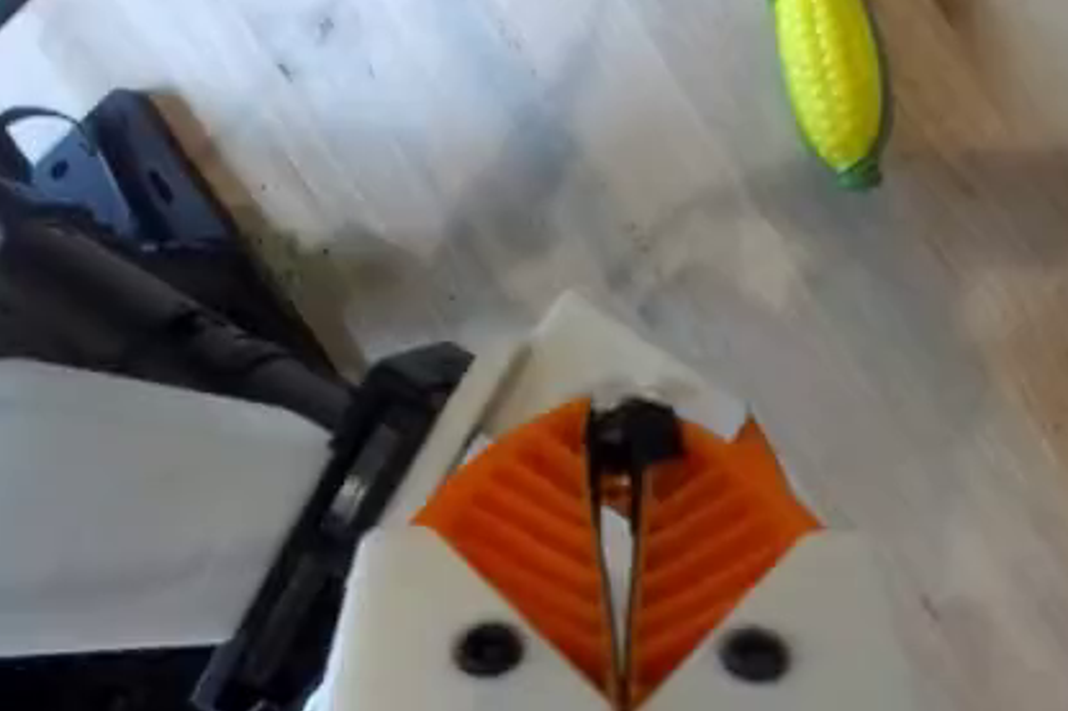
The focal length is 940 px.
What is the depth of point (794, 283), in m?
0.385
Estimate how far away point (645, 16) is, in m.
0.378
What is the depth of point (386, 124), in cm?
40.6
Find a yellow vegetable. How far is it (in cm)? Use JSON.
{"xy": [822, 19], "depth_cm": 33.5}
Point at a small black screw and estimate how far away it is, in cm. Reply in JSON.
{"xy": [491, 642], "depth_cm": 13.0}
